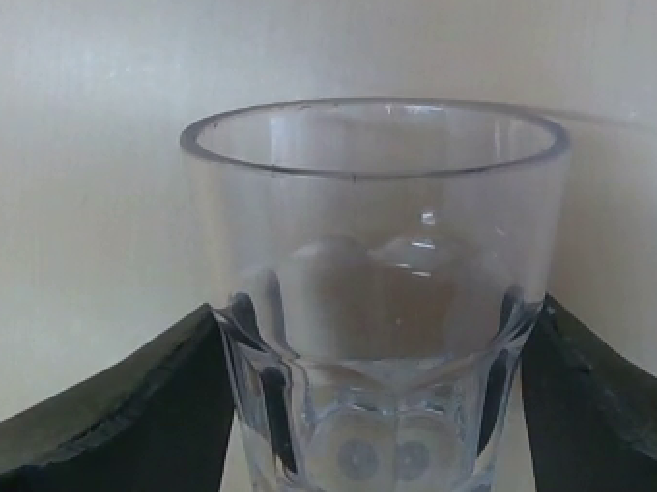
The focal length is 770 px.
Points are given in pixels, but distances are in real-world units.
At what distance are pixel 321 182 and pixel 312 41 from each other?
2.58 inches

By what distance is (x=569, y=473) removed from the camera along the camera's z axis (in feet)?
0.333

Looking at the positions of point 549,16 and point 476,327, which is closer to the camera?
point 476,327

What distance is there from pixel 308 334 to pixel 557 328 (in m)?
0.040

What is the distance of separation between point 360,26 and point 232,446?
0.099 m

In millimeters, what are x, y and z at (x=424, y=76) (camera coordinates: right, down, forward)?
(20, -35, 155)

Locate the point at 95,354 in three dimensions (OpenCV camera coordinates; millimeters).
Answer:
(-54, 25, 186)

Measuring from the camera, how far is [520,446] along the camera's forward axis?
0.545 feet

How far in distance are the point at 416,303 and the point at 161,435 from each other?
0.122 feet

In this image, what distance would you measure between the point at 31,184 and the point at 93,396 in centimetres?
9.6

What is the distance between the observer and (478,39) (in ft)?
0.496

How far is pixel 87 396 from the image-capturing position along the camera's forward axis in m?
0.099

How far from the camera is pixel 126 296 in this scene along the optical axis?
0.181 meters

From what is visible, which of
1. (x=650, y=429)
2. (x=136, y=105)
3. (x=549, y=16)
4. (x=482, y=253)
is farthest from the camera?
(x=136, y=105)

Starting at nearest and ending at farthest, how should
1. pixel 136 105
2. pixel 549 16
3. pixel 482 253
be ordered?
1. pixel 482 253
2. pixel 549 16
3. pixel 136 105

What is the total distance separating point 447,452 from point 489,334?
0.062ft

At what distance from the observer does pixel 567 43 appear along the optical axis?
147mm

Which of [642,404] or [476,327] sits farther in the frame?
[476,327]

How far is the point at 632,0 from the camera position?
0.143 m

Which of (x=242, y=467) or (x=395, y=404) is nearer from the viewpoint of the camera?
(x=395, y=404)

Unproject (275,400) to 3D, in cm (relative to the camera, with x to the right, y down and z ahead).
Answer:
(-0.8, 2.3, 11.4)

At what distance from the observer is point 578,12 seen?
5.73 inches

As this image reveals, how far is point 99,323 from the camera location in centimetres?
18.4
